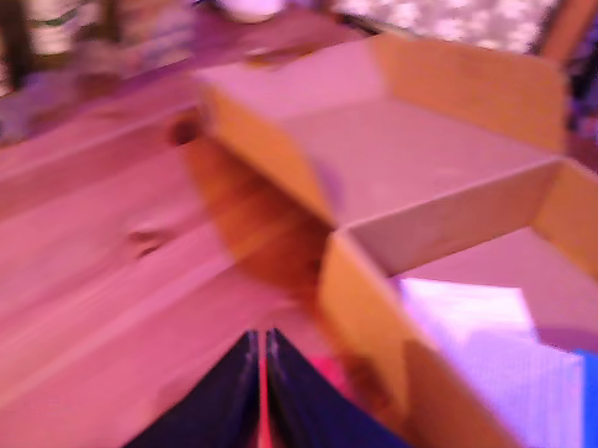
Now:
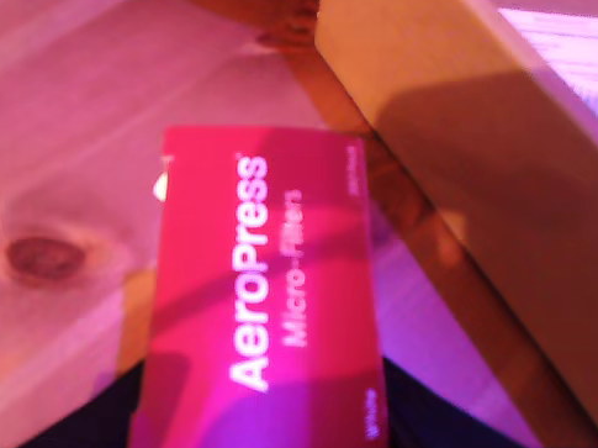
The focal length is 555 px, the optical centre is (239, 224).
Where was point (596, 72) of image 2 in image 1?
[485, 319]
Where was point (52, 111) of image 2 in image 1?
[175, 340]
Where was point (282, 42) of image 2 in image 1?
[302, 299]
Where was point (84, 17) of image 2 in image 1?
[190, 286]
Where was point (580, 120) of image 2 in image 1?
[438, 352]
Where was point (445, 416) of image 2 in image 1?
on the gripper
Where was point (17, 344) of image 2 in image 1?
out of view
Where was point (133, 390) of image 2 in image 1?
on the gripper
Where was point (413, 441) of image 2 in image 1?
on the gripper
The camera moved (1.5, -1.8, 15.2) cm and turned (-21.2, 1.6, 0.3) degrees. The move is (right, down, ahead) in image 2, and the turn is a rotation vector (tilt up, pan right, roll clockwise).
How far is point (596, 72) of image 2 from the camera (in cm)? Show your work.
Match in image 1: (485, 319)
Lens distortion: small
Corrected for the turn = (485, 319) rotated by (21.2, -1.6, -0.3) degrees = (468, 110)
Disparity in x = 468 - 596 = -128 px
Pixels from centre = 468 - 239 = 229 px
Depth = (focal length · move right - pixels from centre · move ahead) / disparity = (555 · 1.5 - 229 · 15.2) / (-128) = (832.5 - 3480.8) / (-128) = -2648.3 / (-128) = 20.7 cm
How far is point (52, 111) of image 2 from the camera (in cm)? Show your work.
Match in image 1: (175, 340)
Lens distortion: small
Corrected for the turn = (175, 340) rotated by (21.2, -1.6, -0.3) degrees = (160, 133)
Disparity in x = 160 - 52 = 108 px
Pixels from centre = 160 - 239 = -79 px
Depth = (focal length · move right - pixels from centre · move ahead) / disparity = (555 · 1.5 - (-79) · 15.2) / 108 = (832.5 - (-1200.8)) / 108 = 2033.3 / 108 = 18.8 cm
